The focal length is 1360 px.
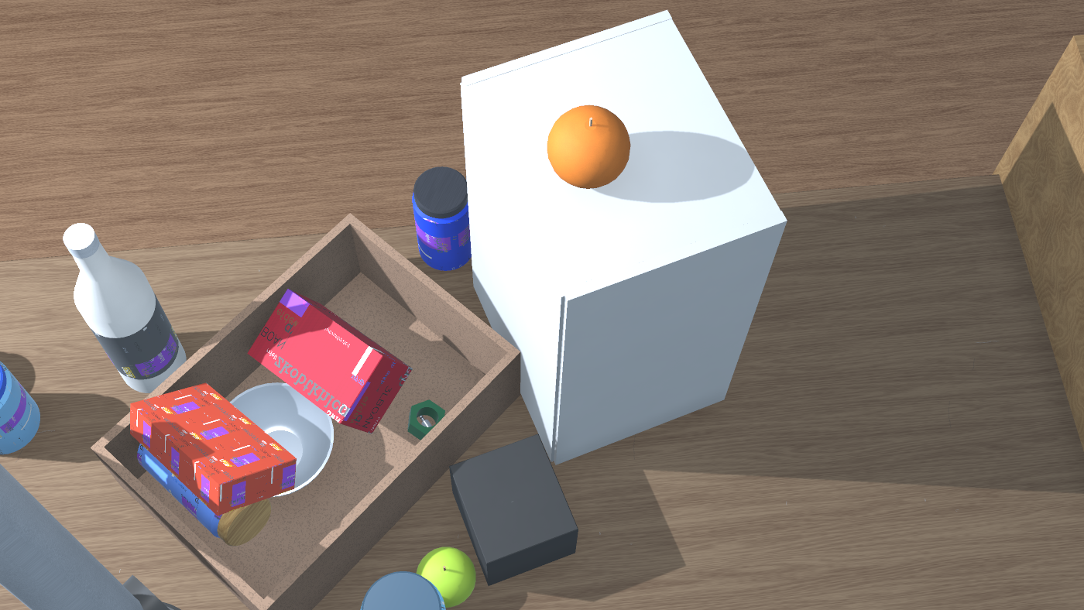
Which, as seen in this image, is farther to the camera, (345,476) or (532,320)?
(345,476)

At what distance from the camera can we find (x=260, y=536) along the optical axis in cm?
149.1

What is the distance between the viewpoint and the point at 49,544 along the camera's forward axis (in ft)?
3.717

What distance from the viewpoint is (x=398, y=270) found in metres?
1.533

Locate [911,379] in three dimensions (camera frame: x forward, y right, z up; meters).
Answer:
(1.591, 0.433, -0.088)

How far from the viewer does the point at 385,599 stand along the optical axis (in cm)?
131.6

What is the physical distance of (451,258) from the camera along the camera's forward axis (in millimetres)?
1614

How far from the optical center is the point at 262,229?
2621mm

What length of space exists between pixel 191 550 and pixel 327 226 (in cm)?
125.6

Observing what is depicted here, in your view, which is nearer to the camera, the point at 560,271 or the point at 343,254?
the point at 560,271

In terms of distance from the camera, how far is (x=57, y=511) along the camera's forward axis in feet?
4.932

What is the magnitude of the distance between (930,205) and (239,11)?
1.686 meters

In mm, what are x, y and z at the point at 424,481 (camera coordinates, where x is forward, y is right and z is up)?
(1488, -129, -193)

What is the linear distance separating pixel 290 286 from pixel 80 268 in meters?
0.246

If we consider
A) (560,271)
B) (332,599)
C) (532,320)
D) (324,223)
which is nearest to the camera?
(560,271)

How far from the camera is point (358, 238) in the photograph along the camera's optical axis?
61.19 inches

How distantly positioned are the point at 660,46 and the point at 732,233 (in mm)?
211

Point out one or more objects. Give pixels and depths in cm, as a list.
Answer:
- bottle [123,313]: 140.0 cm
